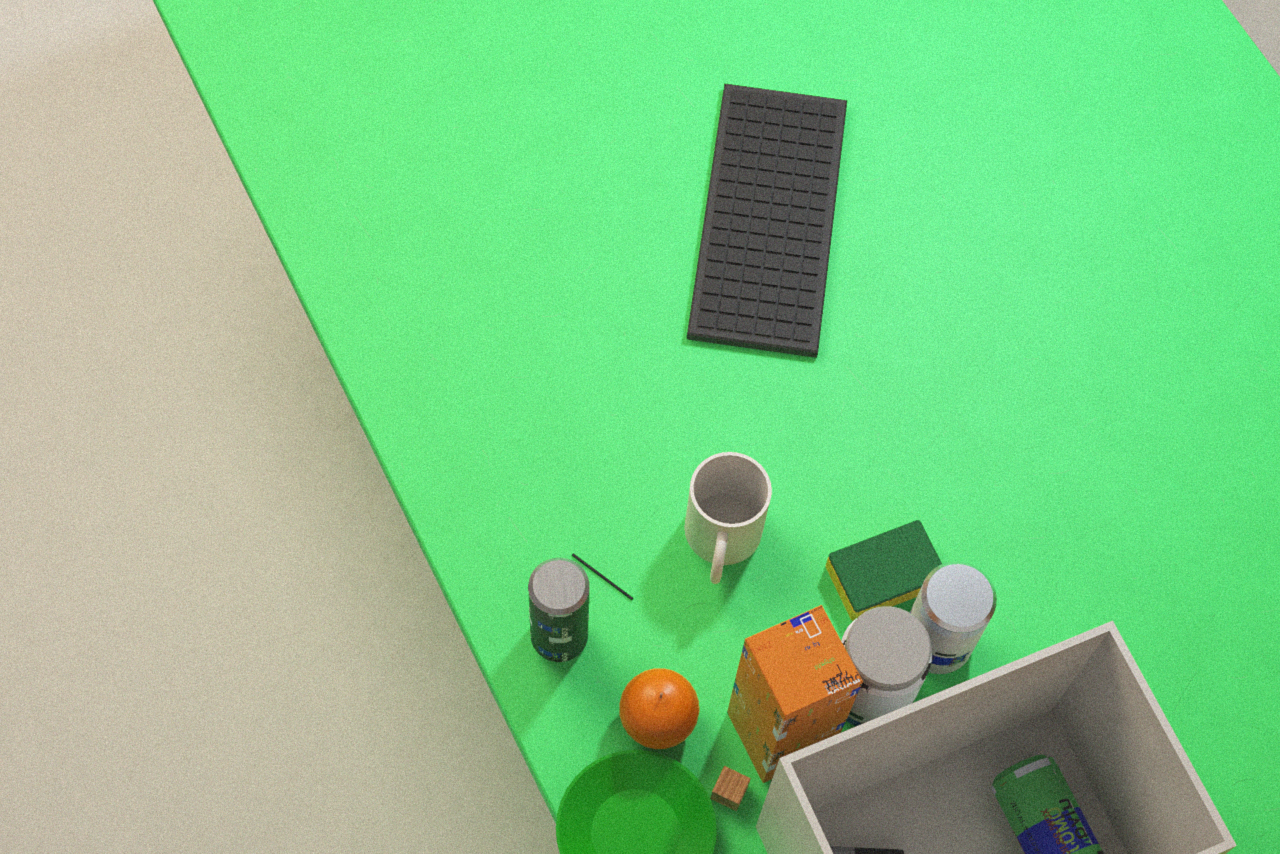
Tell me the distance from the viewpoint to the jar near [886, 661].
A. 2.97 m B. 1.72 m
B.
What's the camera's distance to the surface at [715, 156]?
A. 1.11 m B. 2.06 m
B.
Could you estimate how far the box near [791, 689] is from the camera?
A. 1.05 m B. 1.62 m C. 2.52 m D. 3.91 m
B.
How much distance separates the camera from the mug near [727, 501]?
A. 7.40 m B. 3.76 m C. 0.97 m D. 1.91 m
D.
Quick one: depth of the surface at [1129, 490]?
A. 1.08 m B. 1.93 m C. 0.34 m D. 0.61 m
B.
